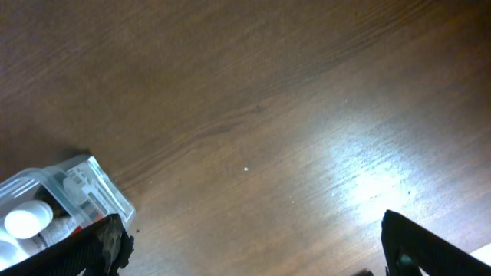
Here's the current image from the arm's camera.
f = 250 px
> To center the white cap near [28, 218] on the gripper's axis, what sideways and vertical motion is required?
The gripper should go 20 centimeters to the left and 9 centimeters down.
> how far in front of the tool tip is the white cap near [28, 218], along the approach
Approx. 10 centimeters.
